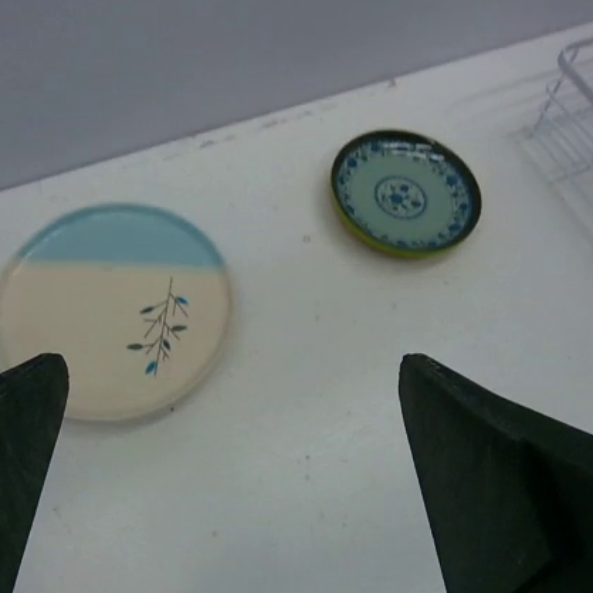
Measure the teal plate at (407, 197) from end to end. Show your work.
Real span ≈ 14.9 cm
Edges: (332, 193), (480, 193)
Span in the image = 480 - 332 = 148 px
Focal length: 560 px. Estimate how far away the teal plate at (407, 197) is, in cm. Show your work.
Distance = focal length × real span / span in the image = 560 × 14.9 / 148 = 56.4 cm
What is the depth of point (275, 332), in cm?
49.6
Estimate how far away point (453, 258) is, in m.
0.54
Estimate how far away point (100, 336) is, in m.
0.48
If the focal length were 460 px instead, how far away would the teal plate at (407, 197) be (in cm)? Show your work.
Distance = focal length × real span / span in the image = 460 × 14.9 / 148 = 46.3 cm
